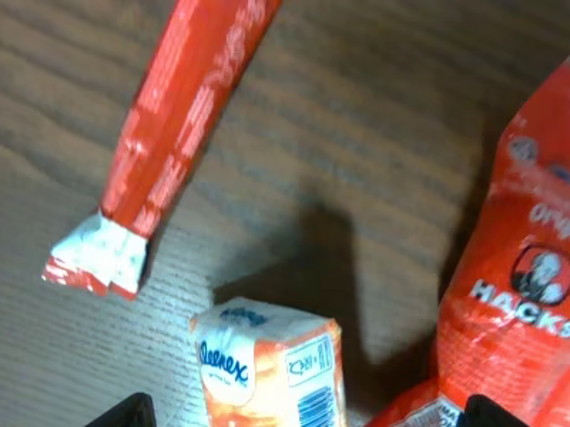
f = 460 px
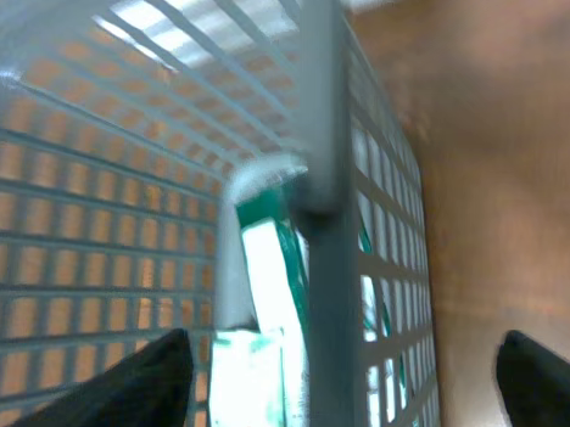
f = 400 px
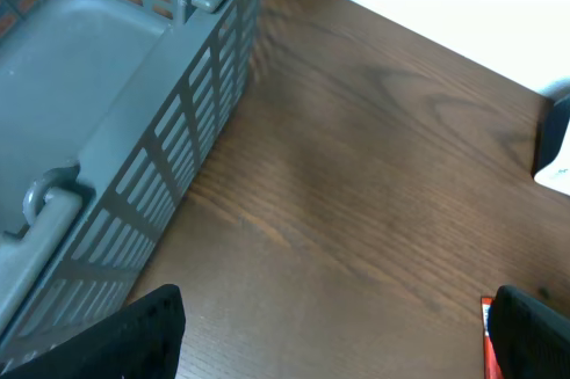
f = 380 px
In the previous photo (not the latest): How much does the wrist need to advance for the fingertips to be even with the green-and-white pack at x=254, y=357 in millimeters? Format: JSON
{"value_mm": 201}

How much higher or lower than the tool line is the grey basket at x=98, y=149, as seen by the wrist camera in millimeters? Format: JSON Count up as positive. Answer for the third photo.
{"up_mm": 11}

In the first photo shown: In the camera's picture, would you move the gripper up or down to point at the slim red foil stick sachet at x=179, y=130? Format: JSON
{"value": "up"}

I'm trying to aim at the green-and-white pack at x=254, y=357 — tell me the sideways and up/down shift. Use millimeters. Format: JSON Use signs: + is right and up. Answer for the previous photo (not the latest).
{"right_mm": -82, "up_mm": -213}

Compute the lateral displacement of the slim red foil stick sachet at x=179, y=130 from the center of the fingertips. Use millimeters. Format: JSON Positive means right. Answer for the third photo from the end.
{"right_mm": -41}

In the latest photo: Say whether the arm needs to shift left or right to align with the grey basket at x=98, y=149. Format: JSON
{"value": "left"}

